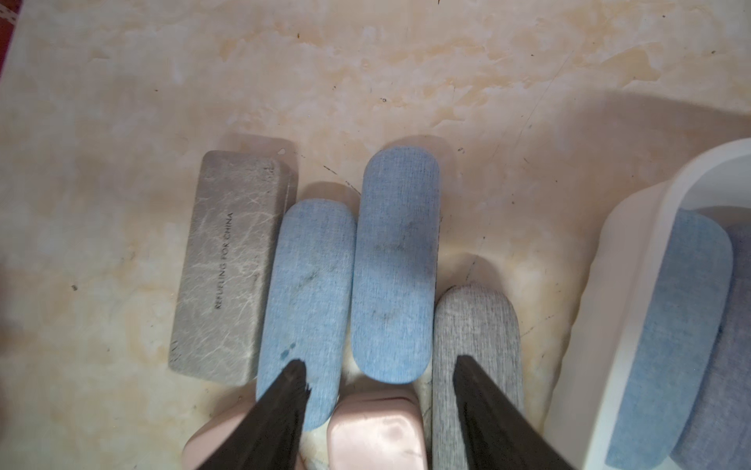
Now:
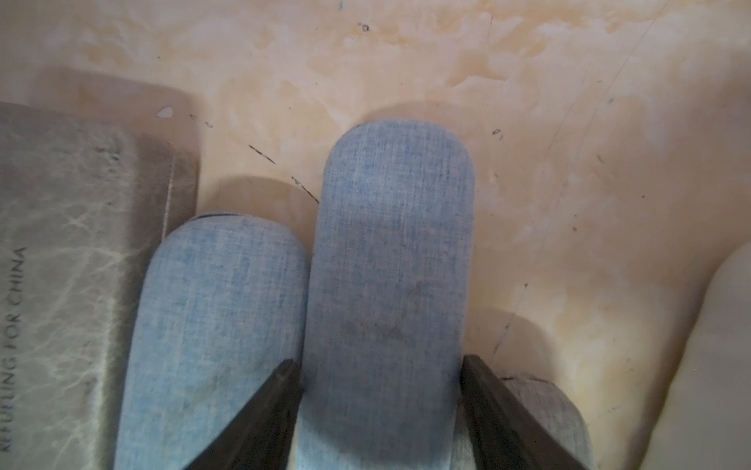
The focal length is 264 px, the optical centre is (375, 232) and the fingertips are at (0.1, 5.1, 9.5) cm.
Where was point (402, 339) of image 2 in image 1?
[403, 250]
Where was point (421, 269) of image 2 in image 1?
[412, 216]
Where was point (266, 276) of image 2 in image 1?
[336, 225]
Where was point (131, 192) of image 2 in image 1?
[277, 186]
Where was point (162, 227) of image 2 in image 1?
[284, 206]
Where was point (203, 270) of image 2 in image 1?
[308, 221]
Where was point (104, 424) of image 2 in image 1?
[261, 297]
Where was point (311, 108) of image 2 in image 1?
[356, 144]
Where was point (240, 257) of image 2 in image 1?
[324, 216]
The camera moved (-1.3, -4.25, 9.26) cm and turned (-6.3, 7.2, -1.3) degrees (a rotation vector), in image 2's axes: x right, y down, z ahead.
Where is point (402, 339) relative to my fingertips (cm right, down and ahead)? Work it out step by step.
In image 1: (403, 250)
Lens distortion: small
Corrected for the turn = (403, 250) rotated by (6.3, -7.2, 1.3) degrees = (370, 221)
Shift in y = 221 − 339 = -118 px
Pixels from centre = 221 − 232 = -11 px
Depth = (focal length × move down − pixels from centre × move ahead) / shift = (264 × (-4.25) − (-11) × 9.26) / (-118) = (-1122 − (-101.86)) / (-118) = -1020.14 / (-118) = 8.6 cm
Right of the camera ≈ 0.9 cm
Down from the camera ≈ 3.3 cm
From the fingertips = (right, down, depth) − fingertips = (0.9, 3.3, 8.6) − (0.1, 5.1, 9.5) = (0.8, -1.8, -0.9) cm
Would the fingertips close on that exact spot? no
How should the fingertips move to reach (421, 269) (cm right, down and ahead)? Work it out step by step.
In image 1: (412, 216)
Lens distortion: small, but non-square pixels can throw off triangulation
Depth by eye ≈ 9.1 cm
Right of the camera = (x − centre x) × depth / focal length = (421 − 375) × 9.1 / 264 = 1.6 cm
Down from the camera = (y − centre y) × depth / focal length = (269 − 232) × 9.1 / 264 = 1.3 cm
From the fingertips = (right, down, depth) − fingertips = (1.6, 1.3, 9.1) − (0.1, 5.1, 9.5) = (1.5, -3.8, -0.4) cm
Would the fingertips close on that exact spot? no
